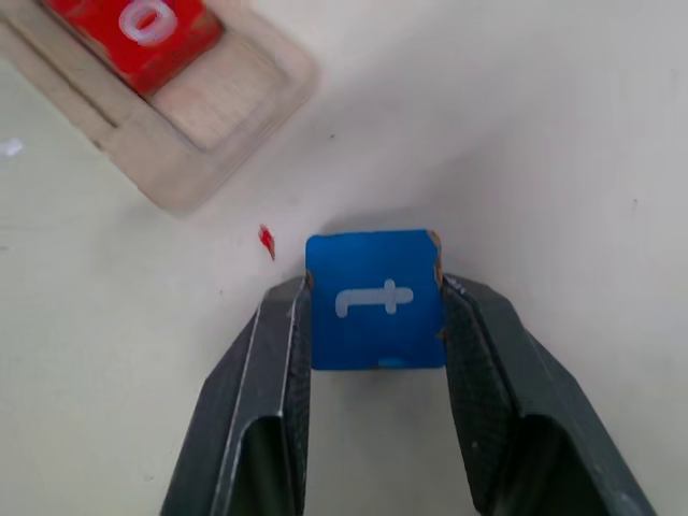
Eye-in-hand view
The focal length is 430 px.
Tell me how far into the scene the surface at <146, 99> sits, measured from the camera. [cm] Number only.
12.9
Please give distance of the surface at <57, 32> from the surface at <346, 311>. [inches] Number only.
5.0
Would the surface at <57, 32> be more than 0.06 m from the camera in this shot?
Yep
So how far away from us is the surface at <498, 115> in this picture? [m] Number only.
0.123
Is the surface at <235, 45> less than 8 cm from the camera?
Nope
